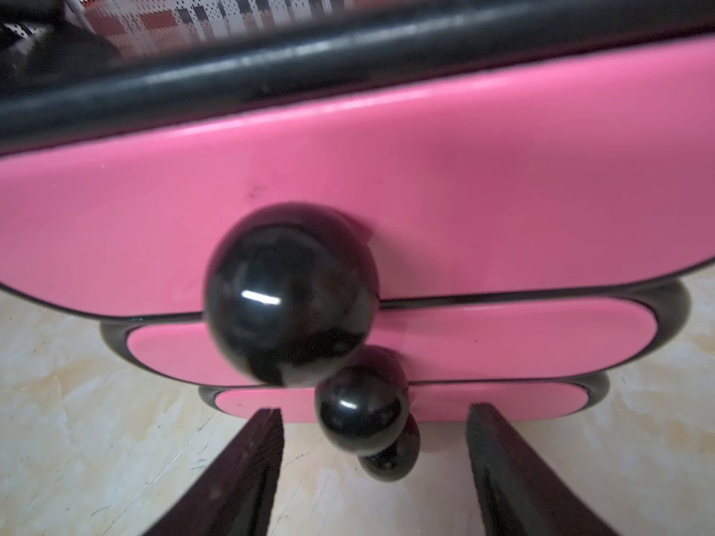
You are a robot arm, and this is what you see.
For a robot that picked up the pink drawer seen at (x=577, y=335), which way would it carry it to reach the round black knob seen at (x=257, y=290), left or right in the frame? left
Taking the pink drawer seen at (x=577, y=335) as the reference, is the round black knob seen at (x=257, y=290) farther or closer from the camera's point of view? closer
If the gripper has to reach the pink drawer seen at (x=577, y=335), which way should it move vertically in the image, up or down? up
